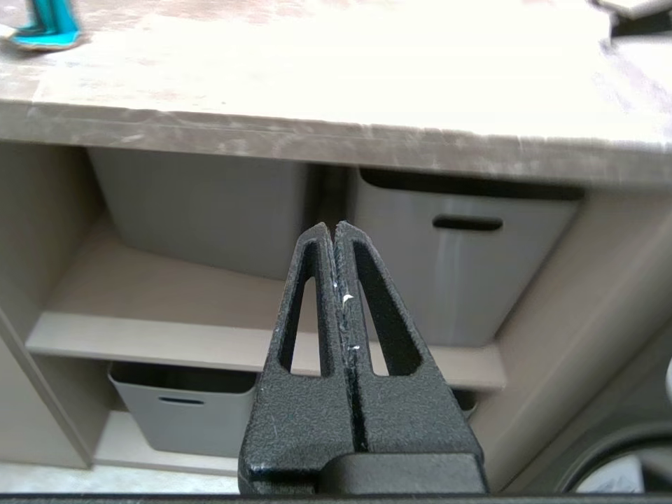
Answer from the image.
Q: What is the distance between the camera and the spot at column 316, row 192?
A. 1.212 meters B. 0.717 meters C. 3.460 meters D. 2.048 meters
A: B. 0.717 meters
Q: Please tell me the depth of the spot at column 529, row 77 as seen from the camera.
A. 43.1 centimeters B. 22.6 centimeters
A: A. 43.1 centimeters
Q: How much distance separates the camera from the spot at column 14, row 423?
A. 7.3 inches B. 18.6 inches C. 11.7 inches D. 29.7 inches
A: D. 29.7 inches
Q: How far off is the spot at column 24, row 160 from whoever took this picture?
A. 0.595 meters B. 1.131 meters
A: A. 0.595 meters
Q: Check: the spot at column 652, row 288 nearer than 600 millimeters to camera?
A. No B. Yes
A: B. Yes
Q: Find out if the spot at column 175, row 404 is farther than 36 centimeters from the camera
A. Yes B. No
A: A. Yes
